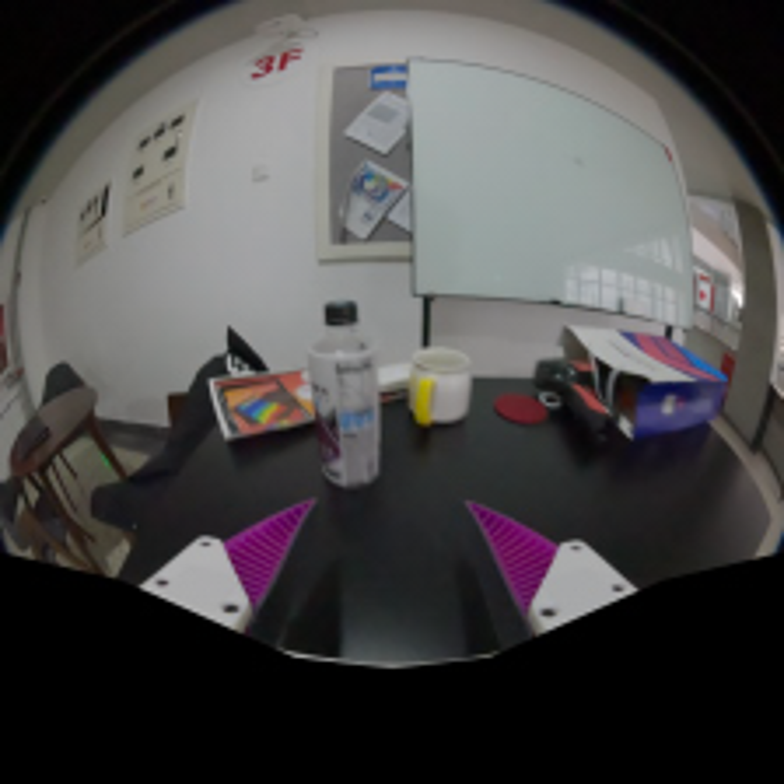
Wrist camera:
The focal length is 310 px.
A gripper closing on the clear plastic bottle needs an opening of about 0.054 m.
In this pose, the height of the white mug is 0.081 m.
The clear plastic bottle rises 0.180 m from the table.
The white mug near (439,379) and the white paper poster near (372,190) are 0.996 m apart.
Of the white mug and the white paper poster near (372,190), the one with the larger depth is the white paper poster.
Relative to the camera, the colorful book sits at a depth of 0.466 m.
